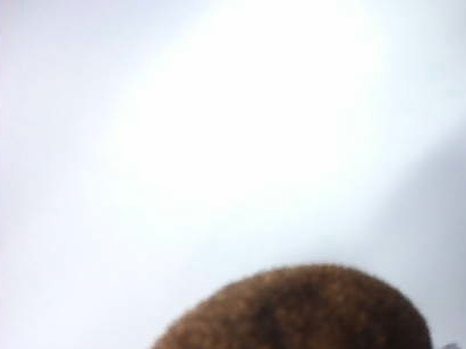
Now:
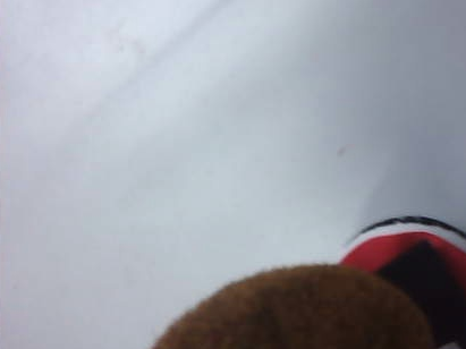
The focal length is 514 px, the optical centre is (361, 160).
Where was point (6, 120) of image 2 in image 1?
[49, 228]
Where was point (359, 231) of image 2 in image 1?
hidden
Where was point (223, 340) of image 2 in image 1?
on the gripper
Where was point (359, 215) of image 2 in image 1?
hidden
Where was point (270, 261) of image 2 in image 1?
out of view
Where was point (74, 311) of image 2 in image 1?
out of view
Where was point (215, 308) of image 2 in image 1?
on the gripper
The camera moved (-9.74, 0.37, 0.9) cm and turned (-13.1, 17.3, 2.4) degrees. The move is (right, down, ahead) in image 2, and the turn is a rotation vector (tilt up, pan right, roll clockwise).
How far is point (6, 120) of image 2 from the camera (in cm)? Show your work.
Same point in image 1: (49, 228)
Lens distortion: small
With the camera's turn undone = (49, 228) rotated by (13.1, -17.3, -2.4) degrees = (-215, 132)
Shift in x = -215 - 6 = -221 px
Pixels from centre = -215 - 361 = -576 px
Depth = (focal length * move right - pixels from centre * move ahead) / shift = (514 * (-9.74) - (-576) * 0.9) / (-221) = (-5006.36 - (-518.4)) / (-221) = -4487.96 / (-221) = 20.3 cm
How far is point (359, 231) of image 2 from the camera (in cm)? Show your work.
Same point in image 1: hidden, so can't triangulate
Estimated depth: about 18.9 cm
